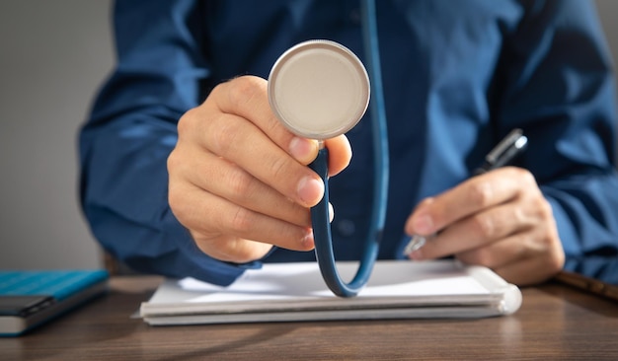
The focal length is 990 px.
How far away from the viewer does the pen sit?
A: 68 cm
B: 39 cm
A

